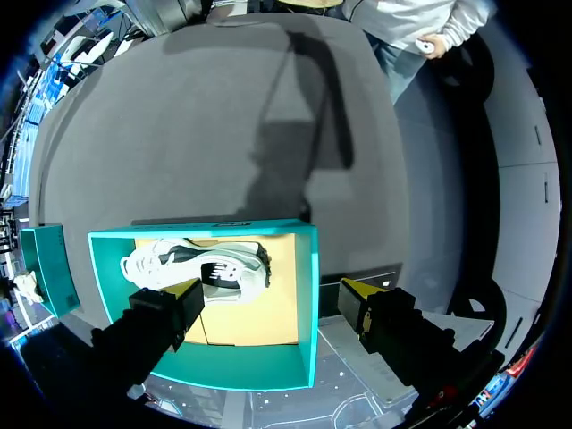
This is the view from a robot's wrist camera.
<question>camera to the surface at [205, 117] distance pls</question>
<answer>about 33.5 cm</answer>
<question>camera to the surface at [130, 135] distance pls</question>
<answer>about 32.2 cm</answer>
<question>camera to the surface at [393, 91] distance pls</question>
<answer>about 36.1 cm</answer>
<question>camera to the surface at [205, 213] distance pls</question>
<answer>about 34.4 cm</answer>
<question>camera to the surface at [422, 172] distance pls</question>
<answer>about 37.5 cm</answer>
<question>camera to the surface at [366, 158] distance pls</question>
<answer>about 36.2 cm</answer>
